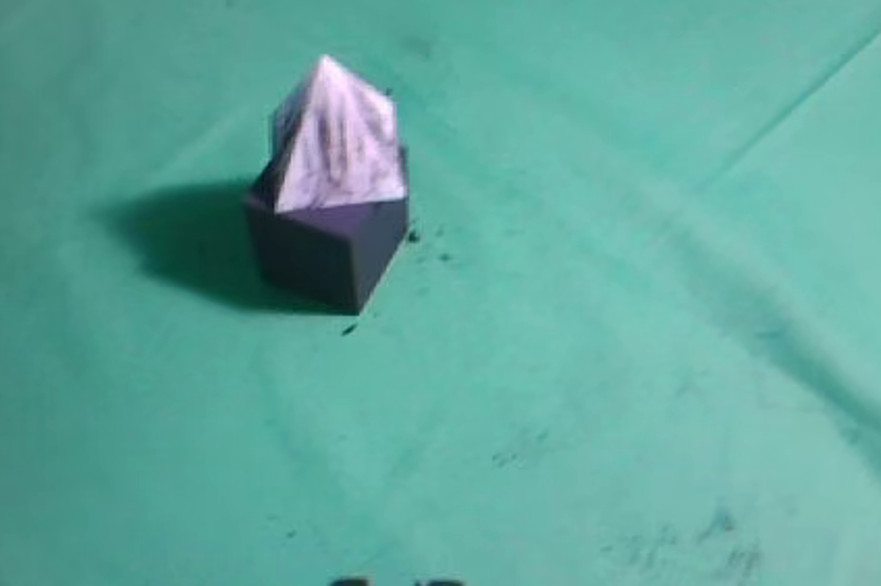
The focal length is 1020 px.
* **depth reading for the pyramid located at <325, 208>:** 18 inches
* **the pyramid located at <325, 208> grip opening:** 3 inches
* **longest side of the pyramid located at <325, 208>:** 4 inches
